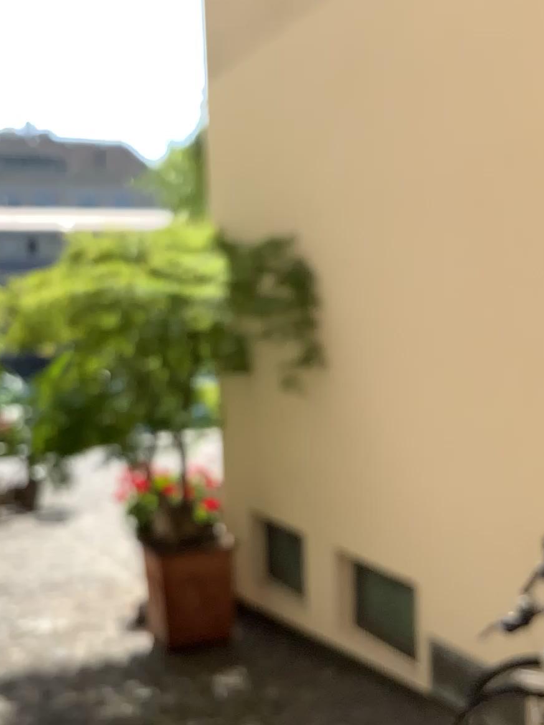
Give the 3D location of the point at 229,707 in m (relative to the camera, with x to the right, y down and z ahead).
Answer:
(-0.19, 1.52, 4.41)

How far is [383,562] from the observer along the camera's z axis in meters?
4.51

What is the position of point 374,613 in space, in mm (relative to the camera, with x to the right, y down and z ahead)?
(465, 1144, 4606)

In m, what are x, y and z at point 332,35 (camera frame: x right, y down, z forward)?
(0.27, -1.47, 4.70)

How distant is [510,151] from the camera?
3.55 metres

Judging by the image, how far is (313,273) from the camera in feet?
16.2

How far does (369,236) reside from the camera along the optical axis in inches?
176

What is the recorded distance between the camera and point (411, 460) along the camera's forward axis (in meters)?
4.24

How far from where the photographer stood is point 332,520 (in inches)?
196

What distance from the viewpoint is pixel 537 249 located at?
11.3 ft

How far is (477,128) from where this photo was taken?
3.71m

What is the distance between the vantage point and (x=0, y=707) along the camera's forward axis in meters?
4.54
